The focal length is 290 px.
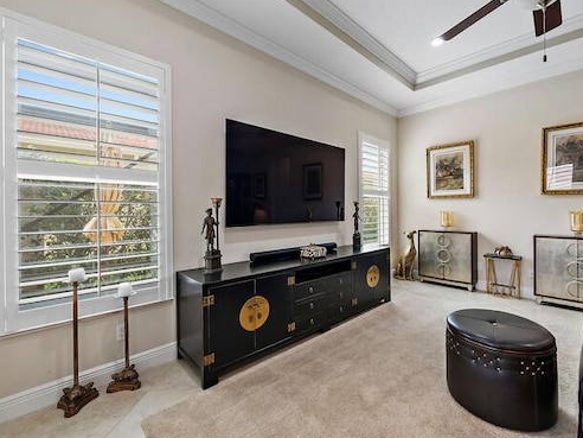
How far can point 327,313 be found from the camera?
2974mm

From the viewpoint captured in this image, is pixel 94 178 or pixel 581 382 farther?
pixel 94 178

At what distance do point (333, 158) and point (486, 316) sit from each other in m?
2.58

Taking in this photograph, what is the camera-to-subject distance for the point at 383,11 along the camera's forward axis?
283 cm

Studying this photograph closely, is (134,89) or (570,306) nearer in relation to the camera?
(134,89)

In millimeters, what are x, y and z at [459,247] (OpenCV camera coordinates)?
(2604, 433, 4213)

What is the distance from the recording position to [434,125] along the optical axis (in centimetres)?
468

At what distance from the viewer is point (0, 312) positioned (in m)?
1.93

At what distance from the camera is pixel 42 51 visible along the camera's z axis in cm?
201

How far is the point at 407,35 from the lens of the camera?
3.19 meters

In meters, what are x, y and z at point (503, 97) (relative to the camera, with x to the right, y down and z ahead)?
(3.11, -1.78, 3.88)

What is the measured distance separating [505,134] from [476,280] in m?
2.20

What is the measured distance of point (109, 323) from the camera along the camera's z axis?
7.58ft

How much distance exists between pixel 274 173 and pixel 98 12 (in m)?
1.81

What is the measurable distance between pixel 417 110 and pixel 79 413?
18.2 feet

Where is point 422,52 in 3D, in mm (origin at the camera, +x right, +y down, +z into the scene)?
(1716, -2157, 3535)

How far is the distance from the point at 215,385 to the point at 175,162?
177cm

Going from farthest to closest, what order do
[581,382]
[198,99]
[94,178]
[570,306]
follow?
[570,306] → [198,99] → [94,178] → [581,382]

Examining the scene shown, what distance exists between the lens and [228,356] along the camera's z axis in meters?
2.25

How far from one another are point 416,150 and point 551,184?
6.69 ft

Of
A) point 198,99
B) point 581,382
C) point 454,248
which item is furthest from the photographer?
point 454,248

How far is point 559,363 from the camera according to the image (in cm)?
213

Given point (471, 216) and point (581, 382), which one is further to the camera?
point (471, 216)
